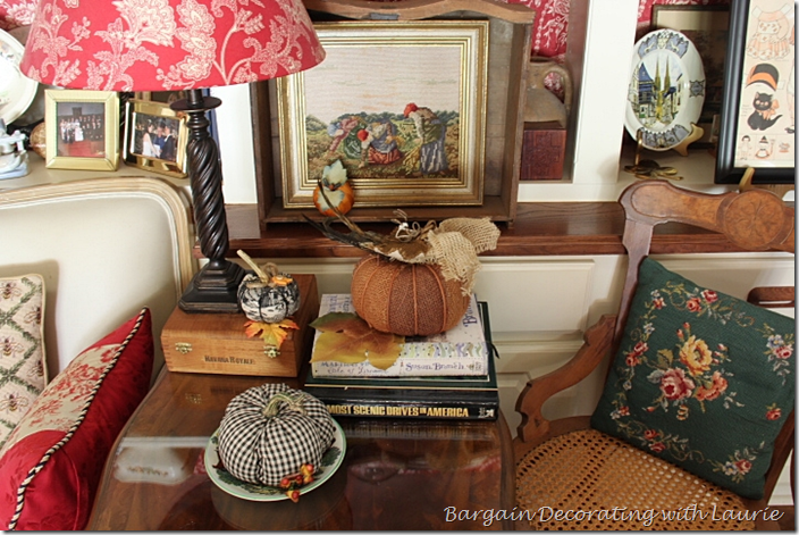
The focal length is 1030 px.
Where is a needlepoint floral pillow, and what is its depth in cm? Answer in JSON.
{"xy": [700, 379], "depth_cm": 166.5}
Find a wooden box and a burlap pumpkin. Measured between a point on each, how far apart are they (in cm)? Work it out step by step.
Wooden box: at (234, 344), depth ≈ 159.7 cm
Burlap pumpkin: at (406, 297), depth ≈ 154.4 cm
Offset in the image plane ≈ 27.9 cm
Depth offset = 159.7 − 154.4 = 5.3 cm
Straight-line distance = √(offset in the image plane² + depth offset²) = √(27.9² + 5.3²) = 28.4 cm
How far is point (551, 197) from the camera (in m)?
1.901
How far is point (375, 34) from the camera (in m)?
1.720
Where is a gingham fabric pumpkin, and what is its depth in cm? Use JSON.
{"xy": [272, 433], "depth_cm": 138.1}
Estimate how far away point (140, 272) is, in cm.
178.8
